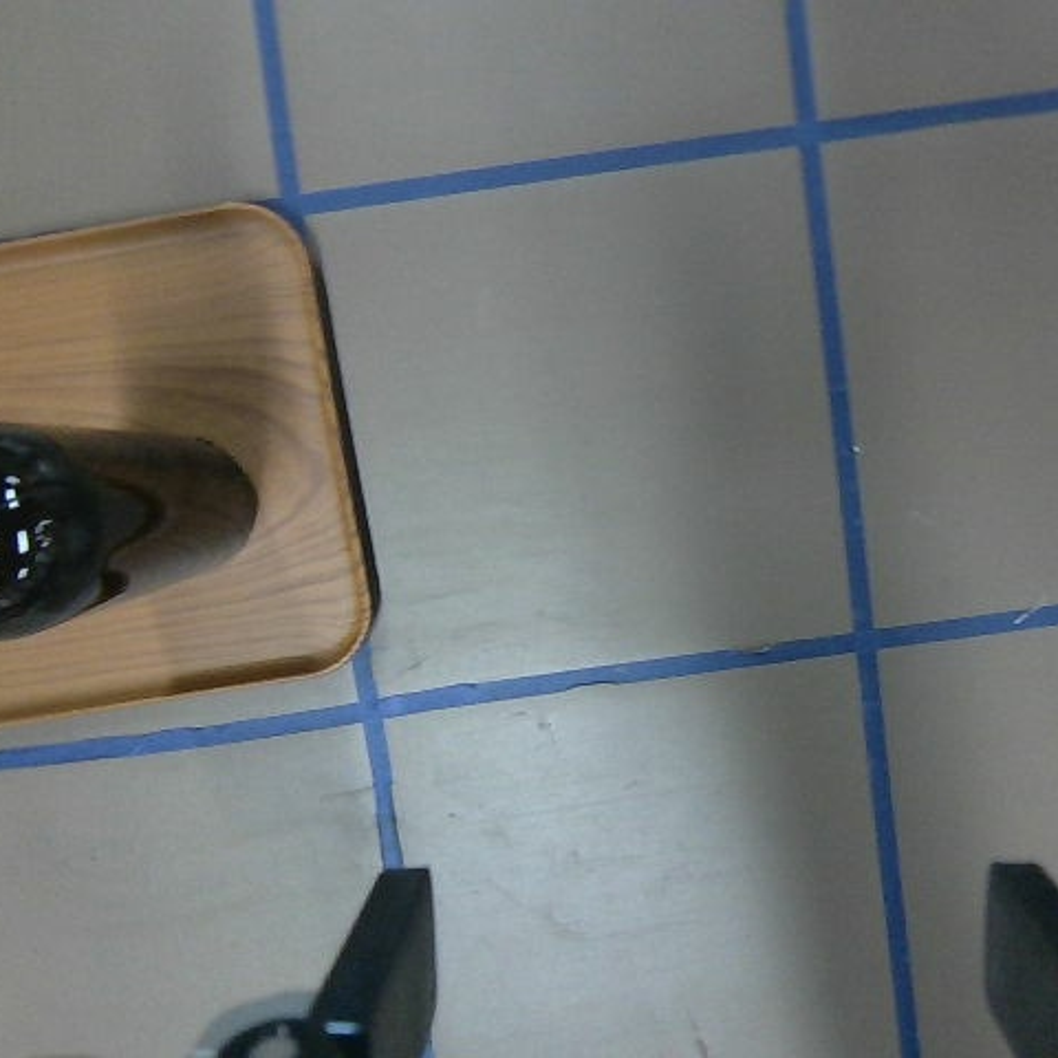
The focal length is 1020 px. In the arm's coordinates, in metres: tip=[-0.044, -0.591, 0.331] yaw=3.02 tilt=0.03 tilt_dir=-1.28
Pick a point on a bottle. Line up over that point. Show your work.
Bottle: at (42, 523)
Where the gripper would land: (660, 598)
Error right in the picture ≈ -0.195 m
Error up in the picture ≈ 0.050 m
Picture right, in the arm's axes = (cos(yaw), sin(yaw)) = (cos(3.02), sin(3.02)) = (-0.993, 0.121)
Picture up, in the arm's axes = (-sin(yaw), cos(yaw)) = (-0.121, -0.993)
Move = error right × picture right + error up × picture up = -0.195 × (-0.993, 0.121) + 0.050 × (-0.121, -0.993) = (0.188, -0.073) m
Target = tip + move = (-0.044, -0.591) + (0.188, -0.073) = (0.144, -0.664) m
Length of the move = √(0.188² + (-0.073)²) = 0.202 m
Lined up before the move (within 0.02 m)? 0.202 ≥ 0.02, so no
